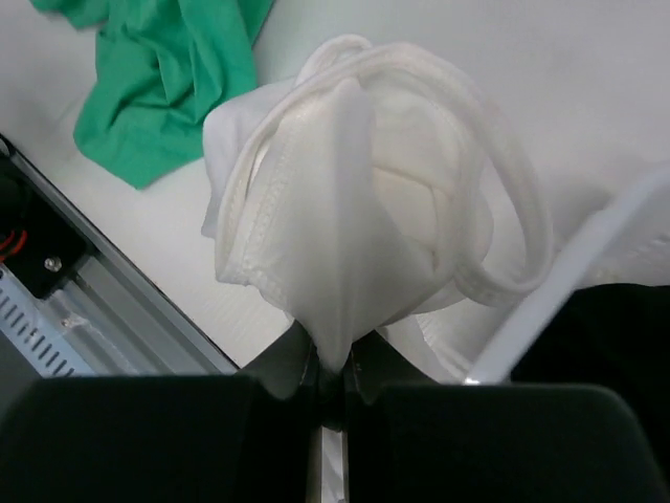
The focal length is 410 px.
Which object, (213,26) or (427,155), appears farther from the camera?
(213,26)

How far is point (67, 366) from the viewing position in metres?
0.367

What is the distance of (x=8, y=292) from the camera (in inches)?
15.21

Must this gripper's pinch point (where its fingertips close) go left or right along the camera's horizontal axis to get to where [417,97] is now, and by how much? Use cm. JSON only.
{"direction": "right", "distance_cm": 3.1}

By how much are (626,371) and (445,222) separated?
0.431 ft

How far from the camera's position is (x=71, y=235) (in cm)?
37.7

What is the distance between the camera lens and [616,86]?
1.171 feet

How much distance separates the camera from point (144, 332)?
1.196 ft

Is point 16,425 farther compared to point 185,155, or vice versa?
point 185,155

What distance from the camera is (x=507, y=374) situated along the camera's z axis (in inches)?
9.20

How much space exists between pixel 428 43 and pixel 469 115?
0.913 ft

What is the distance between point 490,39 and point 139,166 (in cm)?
34.6

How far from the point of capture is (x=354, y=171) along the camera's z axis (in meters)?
0.105

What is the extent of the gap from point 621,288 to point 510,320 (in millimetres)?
93

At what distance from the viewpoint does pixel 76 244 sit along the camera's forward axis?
375 mm

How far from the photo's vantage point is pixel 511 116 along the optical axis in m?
0.362

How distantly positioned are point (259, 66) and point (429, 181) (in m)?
0.309

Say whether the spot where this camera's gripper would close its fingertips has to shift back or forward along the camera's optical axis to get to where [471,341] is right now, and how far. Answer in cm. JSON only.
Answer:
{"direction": "forward", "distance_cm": 18.3}

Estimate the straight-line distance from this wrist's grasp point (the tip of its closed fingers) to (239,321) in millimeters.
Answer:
227

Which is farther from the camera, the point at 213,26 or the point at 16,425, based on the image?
the point at 213,26

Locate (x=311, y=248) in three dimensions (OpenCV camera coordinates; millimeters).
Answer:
(-6, -2, 103)

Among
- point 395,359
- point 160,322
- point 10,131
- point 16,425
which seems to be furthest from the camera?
point 10,131

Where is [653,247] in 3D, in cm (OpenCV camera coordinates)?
(23.1, -0.7, 29.5)

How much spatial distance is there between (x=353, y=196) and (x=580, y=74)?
1.201 feet

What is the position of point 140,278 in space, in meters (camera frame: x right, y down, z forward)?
(-0.180, 0.020, 0.375)

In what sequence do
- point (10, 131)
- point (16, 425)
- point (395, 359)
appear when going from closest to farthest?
point (16, 425) → point (395, 359) → point (10, 131)

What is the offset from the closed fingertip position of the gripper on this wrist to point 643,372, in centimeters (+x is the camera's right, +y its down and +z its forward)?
(15.4, 4.0, 5.2)
